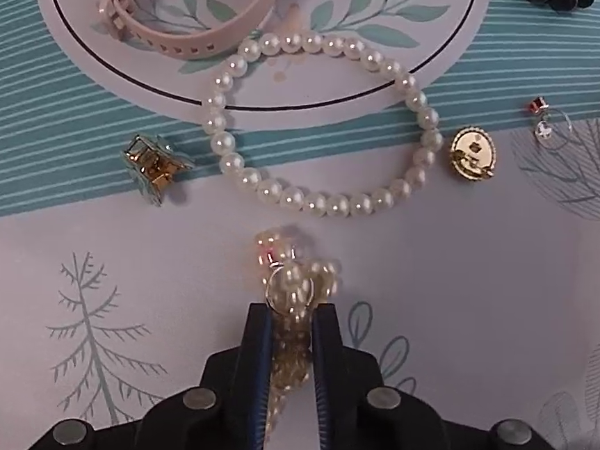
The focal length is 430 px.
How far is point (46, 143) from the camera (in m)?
0.13
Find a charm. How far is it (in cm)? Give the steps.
Position in the image: (151, 159)
Edges: (136, 184), (169, 144)
Size in the image = √((169 − 136)² + (184 − 144)²) = 52 px
True size ≈ 1.6 cm
Distance from the camera = focal length × true size ÷ size in the image = 430 × 1.6 ÷ 52 = 13.2 cm
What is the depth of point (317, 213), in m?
0.14
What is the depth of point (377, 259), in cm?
13.8
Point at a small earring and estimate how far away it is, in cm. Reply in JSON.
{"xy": [546, 133], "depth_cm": 15.0}
